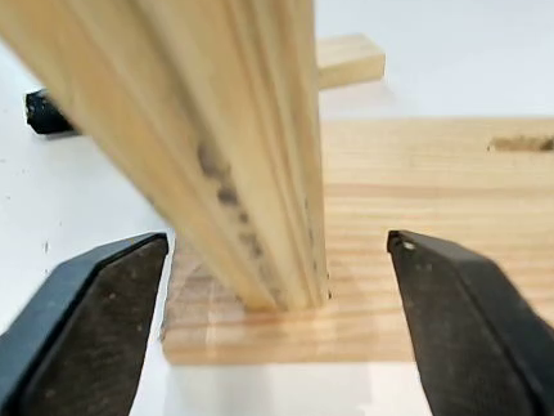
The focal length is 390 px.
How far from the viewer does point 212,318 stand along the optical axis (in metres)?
0.148

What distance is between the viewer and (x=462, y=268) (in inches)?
2.71

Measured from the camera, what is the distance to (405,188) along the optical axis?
17.3cm

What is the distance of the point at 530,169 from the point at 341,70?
135mm

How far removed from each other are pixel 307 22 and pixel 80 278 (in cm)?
5.9

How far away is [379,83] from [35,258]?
0.765 feet

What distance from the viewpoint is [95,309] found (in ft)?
0.224

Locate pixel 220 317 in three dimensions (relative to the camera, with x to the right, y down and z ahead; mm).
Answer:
(-21, 42, 148)

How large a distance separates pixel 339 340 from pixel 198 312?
2.14 inches

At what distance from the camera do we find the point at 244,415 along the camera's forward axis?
0.146 meters

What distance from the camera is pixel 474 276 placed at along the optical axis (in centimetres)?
6.7

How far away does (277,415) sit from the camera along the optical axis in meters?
0.145

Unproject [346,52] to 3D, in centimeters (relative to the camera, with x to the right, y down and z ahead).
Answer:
(4.8, -10.7, 26.9)

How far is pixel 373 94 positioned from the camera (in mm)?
264

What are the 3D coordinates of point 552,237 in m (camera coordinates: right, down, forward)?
(0.113, 0.012, 0.156)

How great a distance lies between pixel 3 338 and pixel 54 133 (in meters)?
0.224

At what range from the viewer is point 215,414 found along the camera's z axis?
0.480ft

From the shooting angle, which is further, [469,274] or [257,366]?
[257,366]

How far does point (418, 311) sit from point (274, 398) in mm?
88
